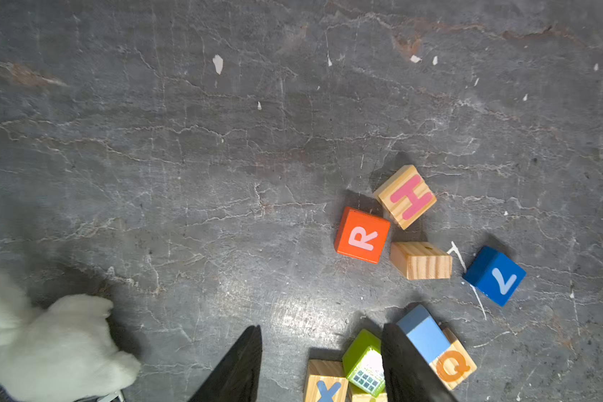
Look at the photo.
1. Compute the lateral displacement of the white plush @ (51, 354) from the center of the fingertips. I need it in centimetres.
14.8 cm to the left
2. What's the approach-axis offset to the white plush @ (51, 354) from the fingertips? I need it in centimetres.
Approx. 2.0 cm
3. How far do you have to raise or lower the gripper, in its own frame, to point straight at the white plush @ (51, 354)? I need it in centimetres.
4.0 cm down
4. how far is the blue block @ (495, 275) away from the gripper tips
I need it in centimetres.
Approx. 14.7 cm
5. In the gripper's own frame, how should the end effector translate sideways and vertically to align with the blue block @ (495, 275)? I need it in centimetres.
12.5 cm to the right / 3.2 cm down
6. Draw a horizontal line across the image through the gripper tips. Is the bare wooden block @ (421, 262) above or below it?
Above
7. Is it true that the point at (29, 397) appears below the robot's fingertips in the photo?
Yes
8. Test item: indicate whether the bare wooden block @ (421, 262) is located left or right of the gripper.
Right
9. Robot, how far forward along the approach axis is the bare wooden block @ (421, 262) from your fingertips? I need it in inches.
Approx. 2.2 in
